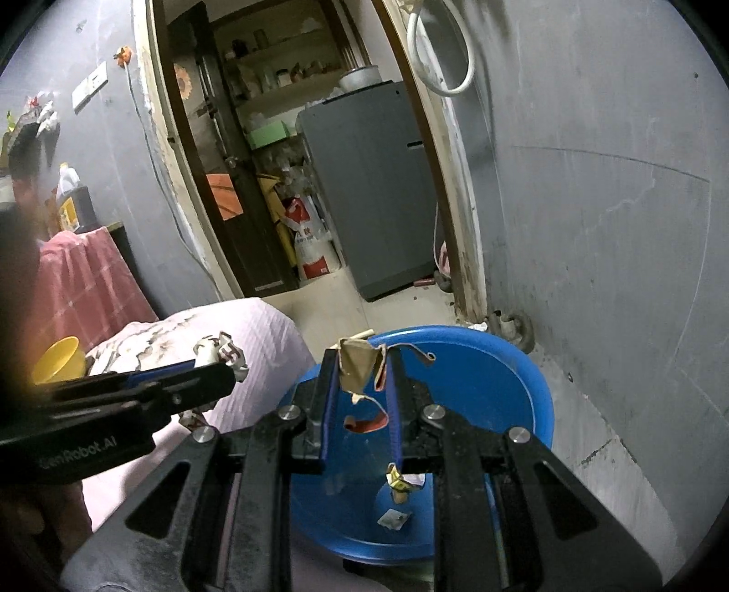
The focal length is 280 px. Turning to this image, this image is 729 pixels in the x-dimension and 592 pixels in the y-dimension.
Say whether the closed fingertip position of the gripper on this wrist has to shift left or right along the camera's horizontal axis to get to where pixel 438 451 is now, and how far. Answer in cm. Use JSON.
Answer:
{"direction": "right", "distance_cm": 2.1}

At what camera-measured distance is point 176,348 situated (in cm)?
25.9

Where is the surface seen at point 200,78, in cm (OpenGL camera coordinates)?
(-89.1, 118.8, -104.2)

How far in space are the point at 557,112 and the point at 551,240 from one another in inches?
11.96

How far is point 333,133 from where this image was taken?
0.911 meters

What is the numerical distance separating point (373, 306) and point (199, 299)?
2.405 ft

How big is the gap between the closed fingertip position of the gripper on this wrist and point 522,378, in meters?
0.184

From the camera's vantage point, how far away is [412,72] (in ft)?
1.929

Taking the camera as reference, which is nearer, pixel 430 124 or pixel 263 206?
pixel 430 124

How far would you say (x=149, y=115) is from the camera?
48.7cm

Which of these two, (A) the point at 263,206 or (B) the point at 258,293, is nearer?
(A) the point at 263,206

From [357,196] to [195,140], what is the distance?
104.8cm

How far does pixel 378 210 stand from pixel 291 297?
30.35 inches

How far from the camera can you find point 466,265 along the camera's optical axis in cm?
82.6

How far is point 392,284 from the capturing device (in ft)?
4.034

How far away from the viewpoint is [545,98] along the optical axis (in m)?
0.361

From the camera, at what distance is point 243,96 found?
57.25 inches

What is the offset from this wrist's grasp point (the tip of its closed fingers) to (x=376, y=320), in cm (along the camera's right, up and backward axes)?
(6.7, -8.9, -100.6)

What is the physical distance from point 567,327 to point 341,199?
87.0 cm

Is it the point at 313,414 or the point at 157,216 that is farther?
the point at 157,216

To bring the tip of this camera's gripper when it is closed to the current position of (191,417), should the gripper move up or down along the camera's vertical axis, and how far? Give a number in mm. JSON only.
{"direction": "down", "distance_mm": 23}

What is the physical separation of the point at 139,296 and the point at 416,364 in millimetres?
730

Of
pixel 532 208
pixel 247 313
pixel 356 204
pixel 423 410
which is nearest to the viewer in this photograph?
pixel 423 410

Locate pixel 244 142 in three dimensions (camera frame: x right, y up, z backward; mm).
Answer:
(-658, 846, -1356)

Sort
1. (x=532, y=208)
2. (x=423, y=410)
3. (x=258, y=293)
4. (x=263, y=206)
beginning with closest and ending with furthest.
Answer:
(x=423, y=410) → (x=532, y=208) → (x=263, y=206) → (x=258, y=293)

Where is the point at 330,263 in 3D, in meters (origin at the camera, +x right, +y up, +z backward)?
(-0.172, 0.159, -1.671)

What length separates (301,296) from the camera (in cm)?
154.5
